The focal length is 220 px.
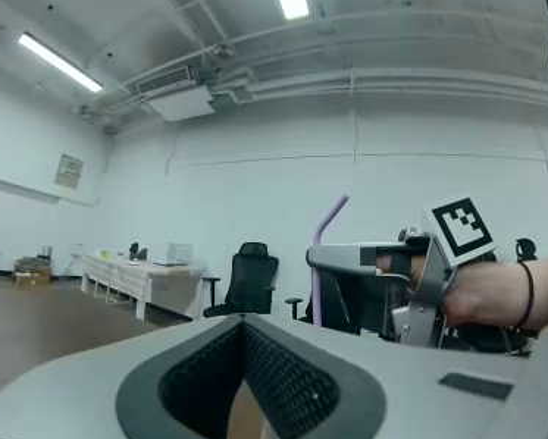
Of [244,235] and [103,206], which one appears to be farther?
[103,206]

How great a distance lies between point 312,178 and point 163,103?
216.6 cm

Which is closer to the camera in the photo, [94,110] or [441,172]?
[441,172]

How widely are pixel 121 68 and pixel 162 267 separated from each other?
292.6 centimetres

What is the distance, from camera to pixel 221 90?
7.541 ft

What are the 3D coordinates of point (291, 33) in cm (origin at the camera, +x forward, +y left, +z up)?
(211.0, -27.8, 215.4)

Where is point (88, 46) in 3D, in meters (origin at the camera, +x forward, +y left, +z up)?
(1.794, 2.356, 2.299)

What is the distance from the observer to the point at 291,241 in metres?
2.354

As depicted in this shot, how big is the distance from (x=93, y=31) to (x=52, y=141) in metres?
1.891

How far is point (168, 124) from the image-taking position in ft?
10.286

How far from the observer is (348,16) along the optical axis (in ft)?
4.722

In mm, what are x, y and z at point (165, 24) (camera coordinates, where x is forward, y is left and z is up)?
(1800, 1168, 2253)

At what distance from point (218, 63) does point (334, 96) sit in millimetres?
1484

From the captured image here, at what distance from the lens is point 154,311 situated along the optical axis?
8.494ft

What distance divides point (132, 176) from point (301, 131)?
8.930 ft

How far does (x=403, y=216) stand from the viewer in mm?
2117

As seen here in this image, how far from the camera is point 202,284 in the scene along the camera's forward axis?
97.12 inches

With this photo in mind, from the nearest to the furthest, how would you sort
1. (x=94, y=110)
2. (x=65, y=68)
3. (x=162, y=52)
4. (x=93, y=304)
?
(x=93, y=304) → (x=65, y=68) → (x=162, y=52) → (x=94, y=110)

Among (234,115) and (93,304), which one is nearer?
(93,304)

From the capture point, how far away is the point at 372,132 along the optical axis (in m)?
2.324

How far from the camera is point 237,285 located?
2226 millimetres

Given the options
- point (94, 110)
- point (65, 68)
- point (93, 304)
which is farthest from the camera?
point (94, 110)

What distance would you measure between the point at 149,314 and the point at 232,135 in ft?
8.576
